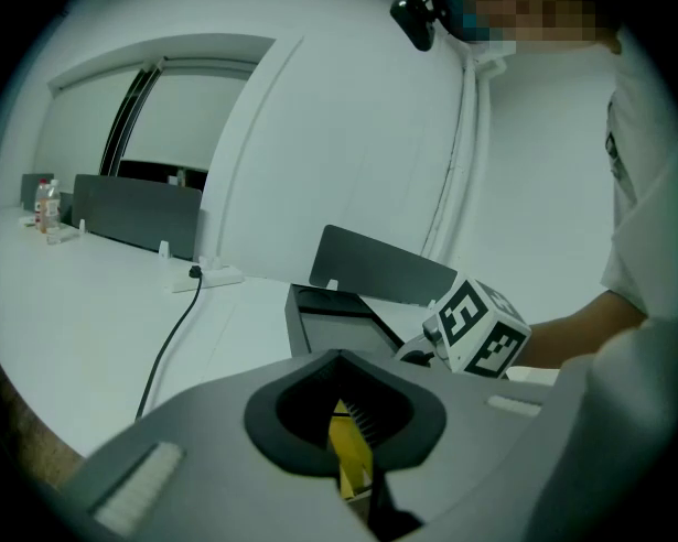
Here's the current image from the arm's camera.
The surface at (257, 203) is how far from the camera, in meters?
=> 0.575 meters.
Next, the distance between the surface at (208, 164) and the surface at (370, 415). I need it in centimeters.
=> 99.0 centimeters.
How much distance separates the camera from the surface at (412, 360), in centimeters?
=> 20.1 centimeters.
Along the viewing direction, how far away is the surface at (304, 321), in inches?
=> 12.1 inches.
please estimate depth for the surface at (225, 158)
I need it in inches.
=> 18.2 inches.
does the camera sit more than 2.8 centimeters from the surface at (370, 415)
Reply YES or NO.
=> YES.
